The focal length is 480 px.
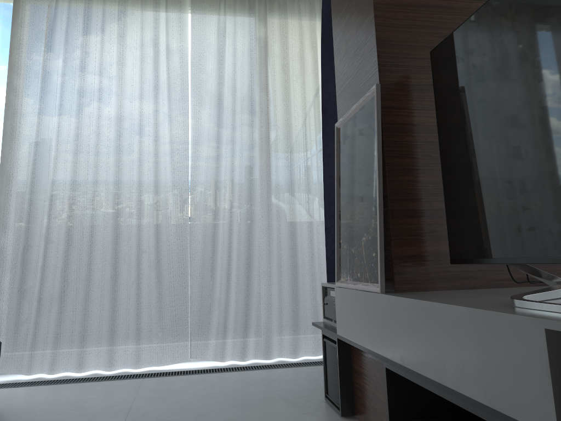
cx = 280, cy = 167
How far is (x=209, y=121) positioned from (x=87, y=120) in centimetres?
78

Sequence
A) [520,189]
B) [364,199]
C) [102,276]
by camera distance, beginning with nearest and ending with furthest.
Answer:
[520,189]
[364,199]
[102,276]

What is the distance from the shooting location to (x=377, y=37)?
1.72 meters

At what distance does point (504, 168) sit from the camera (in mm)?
1240

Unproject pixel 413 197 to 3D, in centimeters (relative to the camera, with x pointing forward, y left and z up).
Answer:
(162, -45, -10)

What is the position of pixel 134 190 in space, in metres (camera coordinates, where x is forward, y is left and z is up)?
(3.13, 0.94, -0.15)

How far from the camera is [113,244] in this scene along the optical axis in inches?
118

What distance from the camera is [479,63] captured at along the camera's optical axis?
1.35 m

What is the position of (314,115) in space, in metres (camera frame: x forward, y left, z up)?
(3.44, -0.24, 0.36)

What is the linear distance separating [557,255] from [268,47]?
2.71 m

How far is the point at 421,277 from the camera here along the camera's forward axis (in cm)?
157

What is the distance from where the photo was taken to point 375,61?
172 centimetres

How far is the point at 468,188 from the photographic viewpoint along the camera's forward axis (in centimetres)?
140

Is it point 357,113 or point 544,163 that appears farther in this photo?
point 357,113

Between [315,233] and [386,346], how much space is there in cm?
182

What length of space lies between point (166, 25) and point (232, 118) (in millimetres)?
785

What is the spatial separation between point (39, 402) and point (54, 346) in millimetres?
586

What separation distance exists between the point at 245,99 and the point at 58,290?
1696 millimetres

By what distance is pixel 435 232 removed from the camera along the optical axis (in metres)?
1.61

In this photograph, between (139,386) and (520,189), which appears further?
(139,386)

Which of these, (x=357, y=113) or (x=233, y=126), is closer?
(x=357, y=113)

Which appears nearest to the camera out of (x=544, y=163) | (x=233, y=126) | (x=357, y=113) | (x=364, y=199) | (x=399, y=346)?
(x=544, y=163)

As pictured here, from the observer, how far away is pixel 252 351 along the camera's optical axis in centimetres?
306
